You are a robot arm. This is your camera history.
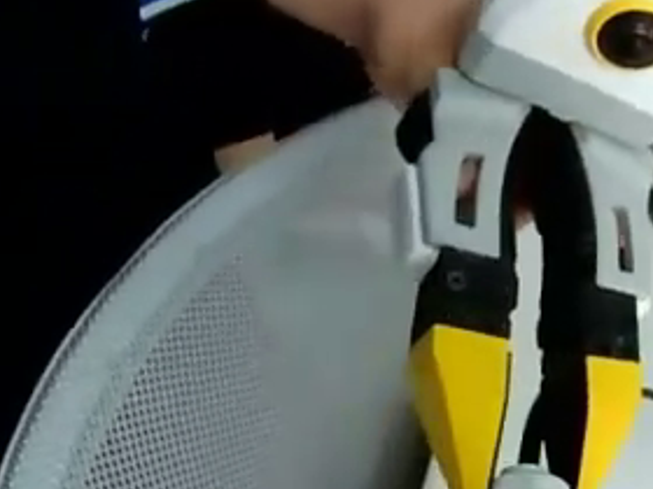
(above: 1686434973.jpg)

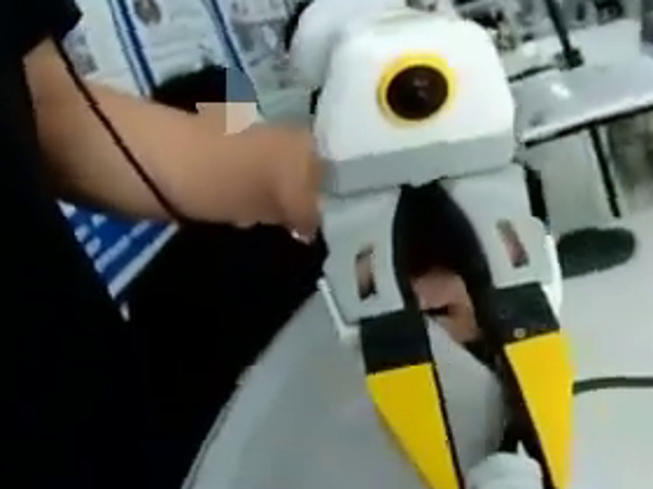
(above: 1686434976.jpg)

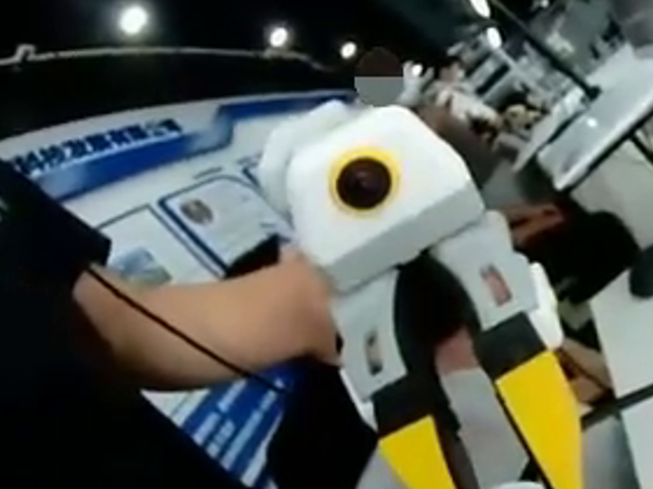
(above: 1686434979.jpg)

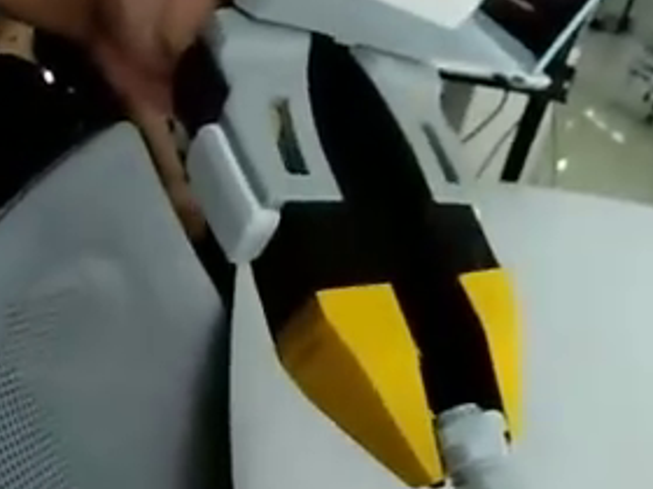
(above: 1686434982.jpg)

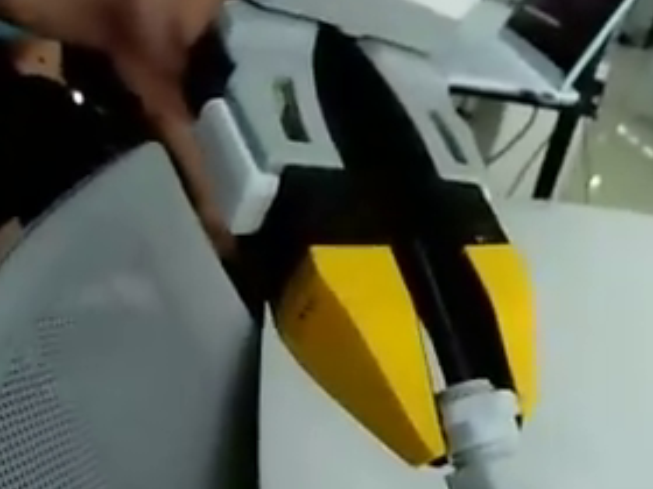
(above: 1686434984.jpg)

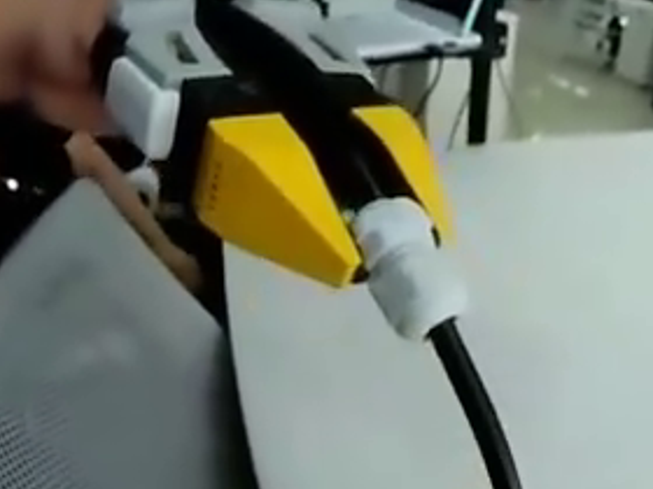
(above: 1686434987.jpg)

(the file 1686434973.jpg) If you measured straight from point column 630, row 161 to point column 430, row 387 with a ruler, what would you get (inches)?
4.2
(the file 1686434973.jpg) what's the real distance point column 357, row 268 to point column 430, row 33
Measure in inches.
6.5
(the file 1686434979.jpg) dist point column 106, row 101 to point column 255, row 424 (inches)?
64.3
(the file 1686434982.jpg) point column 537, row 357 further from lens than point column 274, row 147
Yes.
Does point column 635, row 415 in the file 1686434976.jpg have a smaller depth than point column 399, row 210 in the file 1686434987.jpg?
No.
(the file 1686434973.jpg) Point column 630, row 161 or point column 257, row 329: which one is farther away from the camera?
point column 257, row 329
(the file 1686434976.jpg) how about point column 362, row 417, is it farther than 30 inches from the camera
No.
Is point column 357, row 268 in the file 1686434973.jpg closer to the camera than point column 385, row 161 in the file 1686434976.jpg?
No.
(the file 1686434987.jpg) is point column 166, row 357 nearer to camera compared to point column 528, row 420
No.
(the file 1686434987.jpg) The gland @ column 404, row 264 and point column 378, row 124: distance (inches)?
2.1
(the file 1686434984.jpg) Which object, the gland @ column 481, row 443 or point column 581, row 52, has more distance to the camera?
point column 581, row 52
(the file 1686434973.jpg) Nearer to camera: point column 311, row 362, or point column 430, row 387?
point column 430, row 387
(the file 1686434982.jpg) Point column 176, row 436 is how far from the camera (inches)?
11.6
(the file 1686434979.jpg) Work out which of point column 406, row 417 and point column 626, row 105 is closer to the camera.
point column 406, row 417
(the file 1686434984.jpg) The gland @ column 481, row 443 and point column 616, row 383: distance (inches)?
13.3
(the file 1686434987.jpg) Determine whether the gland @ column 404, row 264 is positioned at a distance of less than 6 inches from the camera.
Yes.
